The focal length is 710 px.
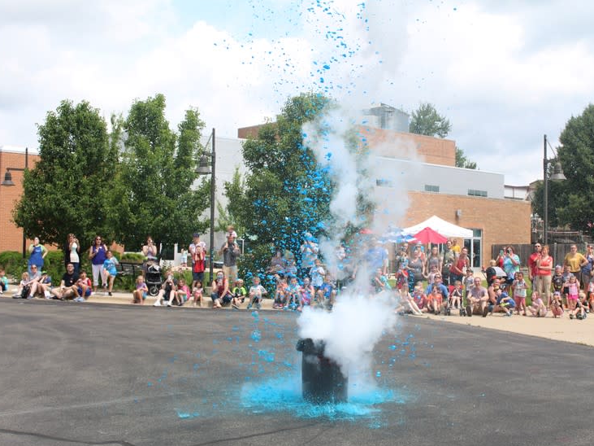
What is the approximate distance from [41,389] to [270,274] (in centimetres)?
1304

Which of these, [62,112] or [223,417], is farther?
[62,112]

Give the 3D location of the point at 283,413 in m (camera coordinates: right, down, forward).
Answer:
(-0.13, 1.85, 6.99)

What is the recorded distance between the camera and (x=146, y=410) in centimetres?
711

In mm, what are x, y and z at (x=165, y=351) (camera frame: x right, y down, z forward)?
(-2022, 1966, 11044)

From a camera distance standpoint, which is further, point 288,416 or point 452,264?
point 452,264

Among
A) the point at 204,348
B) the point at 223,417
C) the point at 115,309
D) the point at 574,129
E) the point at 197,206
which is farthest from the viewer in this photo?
the point at 574,129

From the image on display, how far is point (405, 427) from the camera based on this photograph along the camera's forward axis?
6.49 meters

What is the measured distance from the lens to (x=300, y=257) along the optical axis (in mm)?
8965

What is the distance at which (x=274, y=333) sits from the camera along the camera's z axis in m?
13.5

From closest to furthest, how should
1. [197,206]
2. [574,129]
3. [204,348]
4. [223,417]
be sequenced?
[223,417], [204,348], [197,206], [574,129]

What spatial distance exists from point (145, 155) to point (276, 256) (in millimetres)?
8021

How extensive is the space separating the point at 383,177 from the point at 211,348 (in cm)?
475

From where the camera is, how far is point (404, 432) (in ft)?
20.7

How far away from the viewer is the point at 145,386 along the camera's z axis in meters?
8.35

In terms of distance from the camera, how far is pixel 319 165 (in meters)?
8.07

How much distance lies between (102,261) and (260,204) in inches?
217

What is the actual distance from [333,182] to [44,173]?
22644mm

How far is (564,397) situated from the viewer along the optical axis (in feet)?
25.9

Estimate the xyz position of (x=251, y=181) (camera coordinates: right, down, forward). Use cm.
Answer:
(-151, -139, 2380)

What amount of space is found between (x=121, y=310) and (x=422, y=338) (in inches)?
320

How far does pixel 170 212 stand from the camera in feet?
87.3

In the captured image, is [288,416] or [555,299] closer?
[288,416]
